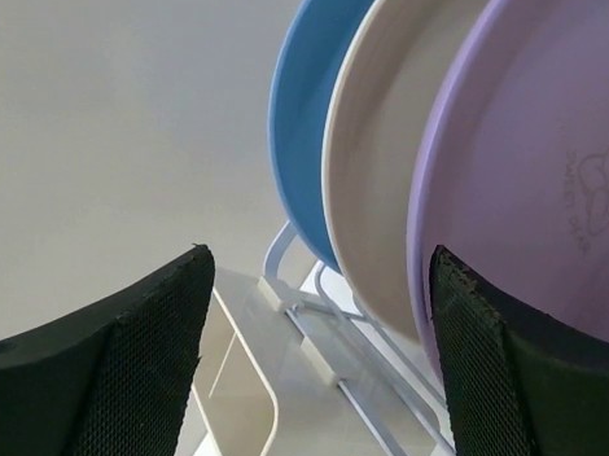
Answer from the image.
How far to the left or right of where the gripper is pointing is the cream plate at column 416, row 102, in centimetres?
3.5 centimetres to the right
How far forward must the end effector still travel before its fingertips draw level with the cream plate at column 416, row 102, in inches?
2.8 inches
